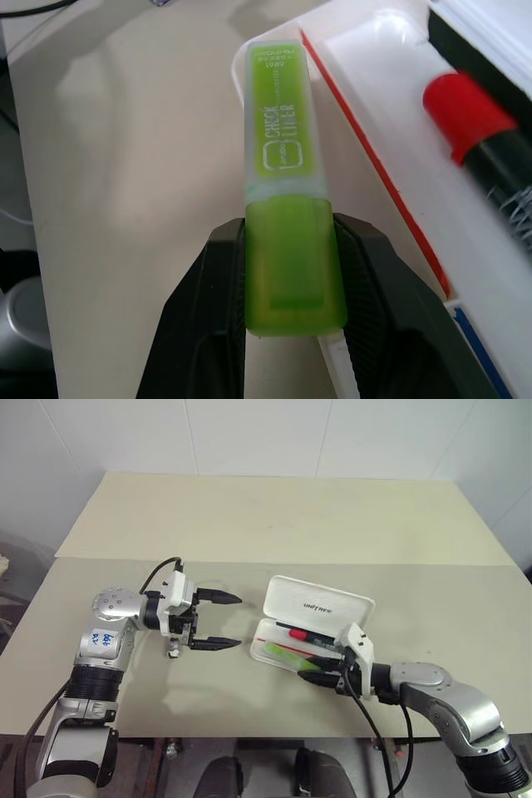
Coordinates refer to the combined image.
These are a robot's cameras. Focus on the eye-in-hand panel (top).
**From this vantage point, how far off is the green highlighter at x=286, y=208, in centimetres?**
~8.9 cm.

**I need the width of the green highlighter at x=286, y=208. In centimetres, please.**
~2.3 cm.

